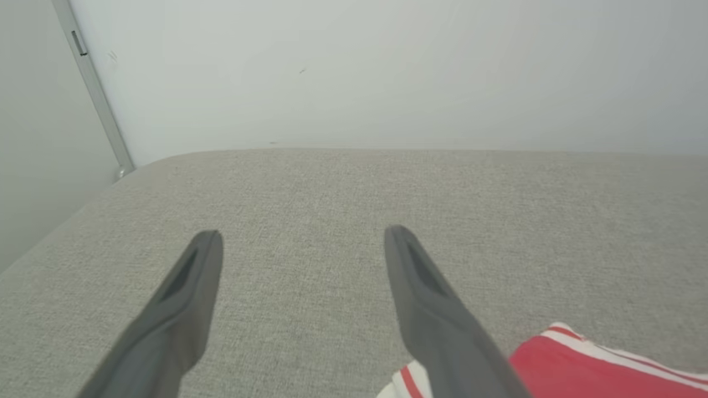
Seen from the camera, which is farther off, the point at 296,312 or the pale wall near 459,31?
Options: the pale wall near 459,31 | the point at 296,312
the pale wall near 459,31
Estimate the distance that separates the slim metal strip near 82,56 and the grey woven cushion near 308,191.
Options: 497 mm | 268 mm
497 mm
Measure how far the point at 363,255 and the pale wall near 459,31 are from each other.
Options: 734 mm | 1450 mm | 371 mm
371 mm
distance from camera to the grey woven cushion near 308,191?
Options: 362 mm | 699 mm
362 mm
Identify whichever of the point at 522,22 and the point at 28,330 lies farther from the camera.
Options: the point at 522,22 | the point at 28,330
the point at 522,22
